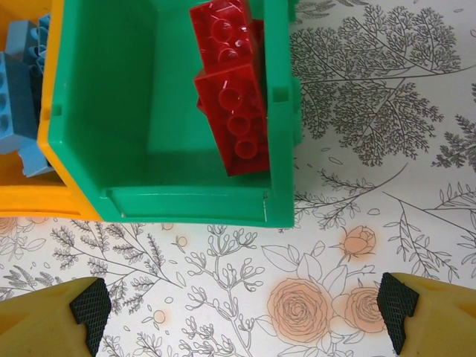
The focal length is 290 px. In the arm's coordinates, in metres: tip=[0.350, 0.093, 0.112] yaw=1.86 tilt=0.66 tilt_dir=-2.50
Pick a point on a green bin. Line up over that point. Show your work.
Green bin: pixel (186, 201)
Spot straight below the gripper: (282, 259)
Gap right in the image ~ -0.046 m
Gap up in the image ~ 0.035 m
Image right, in the arm's axes = (cos(yaw), sin(yaw)) = (cos(1.86), sin(1.86)) = (-0.285, 0.958)
Image up, in the arm's axes = (-sin(yaw), cos(yaw)) = (-0.958, -0.285)
Move = gap right * image right + gap up * image up = -0.046 * (-0.285, 0.958) + 0.035 * (-0.958, -0.285) = (-0.020, -0.054) m
Goal = tip + move = (0.350, 0.093) + (-0.020, -0.054) = (0.330, 0.039) m
Distance to move = sqrt((-0.020)**2 + (-0.054)**2) = 0.058 m
Lined up before the move (within 0.02 m)? 0.058 >= 0.02, so no
